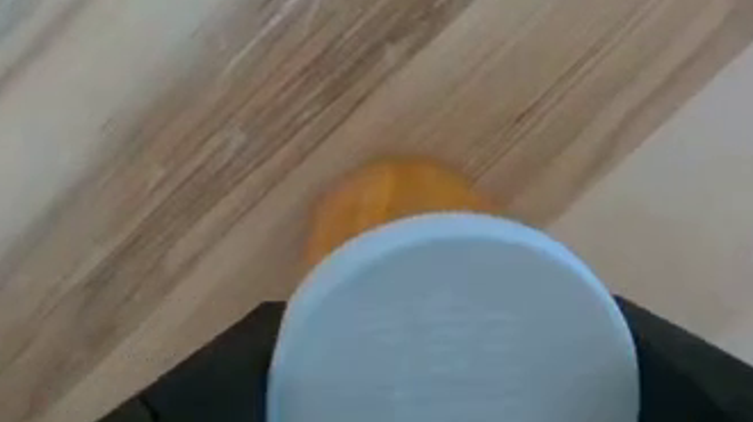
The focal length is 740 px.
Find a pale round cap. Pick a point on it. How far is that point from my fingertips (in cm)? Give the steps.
Where the fingertips would meet: pixel (433, 337), depth ≈ 11.0 cm
Pale round cap: pixel (452, 386), depth ≈ 8.3 cm
Forward = object depth − fingertip depth = 8.3 − 11.0 = -2.7 cm
Right of the fingertips ≈ 0.0 cm
Down from the fingertips ≈ 0.1 cm
Straight-line distance = √(forward² + right² + down²) = √((-2.7)² + 0.0² + 0.1²) = 2.7 cm
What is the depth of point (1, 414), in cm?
15.5
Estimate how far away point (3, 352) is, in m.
0.152
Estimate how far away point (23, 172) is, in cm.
14.3
